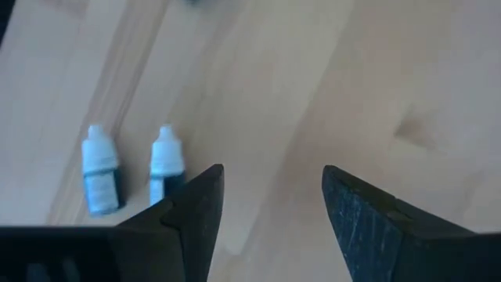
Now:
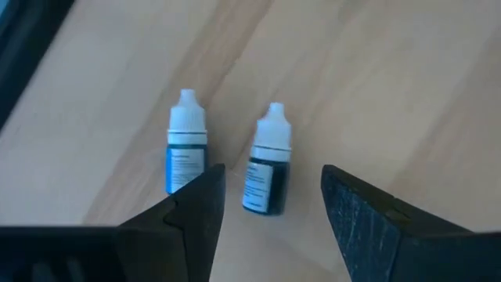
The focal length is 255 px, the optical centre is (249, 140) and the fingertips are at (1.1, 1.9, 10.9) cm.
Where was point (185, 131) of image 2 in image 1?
[95, 160]
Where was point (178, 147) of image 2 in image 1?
[91, 174]
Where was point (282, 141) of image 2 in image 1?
[173, 157]
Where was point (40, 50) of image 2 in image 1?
out of view
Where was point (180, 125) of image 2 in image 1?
[91, 156]
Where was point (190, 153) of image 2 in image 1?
[102, 178]
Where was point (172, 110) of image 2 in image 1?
[83, 144]
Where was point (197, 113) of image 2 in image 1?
[106, 143]
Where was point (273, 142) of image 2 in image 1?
[166, 159]
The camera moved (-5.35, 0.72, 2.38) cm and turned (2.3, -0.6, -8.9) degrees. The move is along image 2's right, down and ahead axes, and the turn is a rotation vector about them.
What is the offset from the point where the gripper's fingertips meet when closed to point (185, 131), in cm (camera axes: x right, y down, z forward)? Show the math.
Match in image 1: (95, 160)
Lens distortion: small
Without the rotation = (95, 160) rotated by (-2.3, 0.6, 8.9) degrees = (96, 146)
Shift in x = 96 − 185 = -89 px
Pixels from centre = 96 − 249 = -153 px
Depth = (focal length × move right − pixels from centre × move ahead) ÷ shift = (255 × (-5.35) − (-153) × 2.38) ÷ (-89) = (-1364.25 − (-364.14)) ÷ (-89) = -1000.11 ÷ (-89) = 11.2 cm
Right of the camera = (x − centre x) × depth ÷ focal length = (185 − 249) × 11.2 ÷ 255 = -2.8 cm
Down from the camera = (y − centre y) × depth ÷ focal length = (131 − 140) × 11.2 ÷ 255 = -0.4 cm
From the fingertips = (right, down, depth) − fingertips = (-2.8, -0.4, 11.2) − (1.1, 1.9, 10.9) = (-3.9, -2.3, 0.3) cm
Between the fingers? no
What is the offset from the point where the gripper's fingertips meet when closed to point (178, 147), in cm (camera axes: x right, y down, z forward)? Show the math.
Match in image 1: (91, 174)
Lens distortion: small
Without the rotation = (91, 174) rotated by (-2.3, 0.6, 8.9) degrees = (90, 160)
Shift in x = 90 − 178 = -88 px
Pixels from centre = 90 − 249 = -159 px
Depth = (focal length × move right − pixels from centre × move ahead) ÷ shift = (255 × (-5.35) − (-159) × 2.38) ÷ (-88) = (-1364.25 − (-378.42)) ÷ (-88) = -985.83 ÷ (-88) = 11.2 cm
Right of the camera = (x − centre x) × depth ÷ focal length = (178 − 249) × 11.2 ÷ 255 = -3.1 cm
Down from the camera = (y − centre y) × depth ÷ focal length = (147 − 140) × 11.2 ÷ 255 = 0.3 cm
From the fingertips = (right, down, depth) − fingertips = (-3.1, 0.3, 11.2) − (1.1, 1.9, 10.9) = (-4.2, -1.6, 0.3) cm
Between the fingers? maybe
